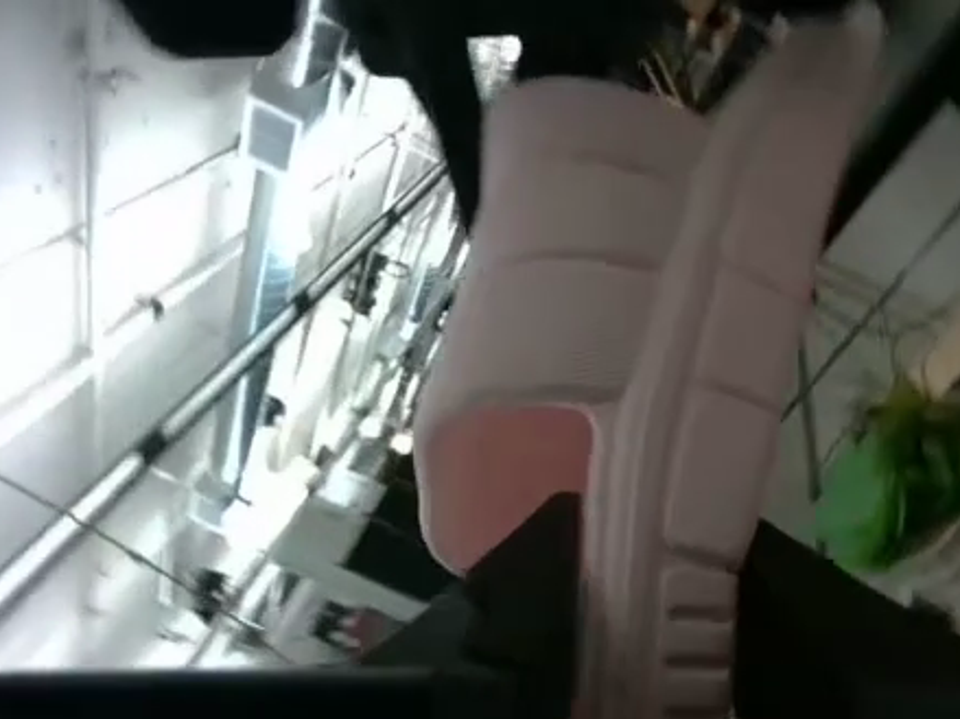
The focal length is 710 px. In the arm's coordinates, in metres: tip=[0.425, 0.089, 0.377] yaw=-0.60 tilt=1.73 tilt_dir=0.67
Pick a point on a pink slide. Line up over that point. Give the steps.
Pink slide: at (611, 374)
Going straight down, the gripper lands at: (642, 523)
Error right in the picture ≈ 0.018 m, ignoring height (the point only appears left of the landing spot because of the viewpoint)
Error up in the picture ≈ -0.009 m, ignoring height (the point only appears above the landing spot because of the viewpoint)
Picture right, in the arm's axes = (cos(yaw), sin(yaw)) = (cos(-0.60), sin(-0.60)) = (0.825, -0.565)
Picture up, in the arm's axes = (-sin(yaw), cos(yaw)) = (0.565, 0.825)
Move = error right × picture right + error up × picture up = 0.018 × (0.825, -0.565) + (-0.009) × (0.565, 0.825) = (0.010, -0.018) m
Goal = tip + move = (0.425, 0.089) + (0.010, -0.018) = (0.435, 0.071) m
Distance to move = √(0.010² + (-0.018)²) = 0.021 m
Already lined up (within 0.02 m)? 0.021 ≥ 0.02, so no
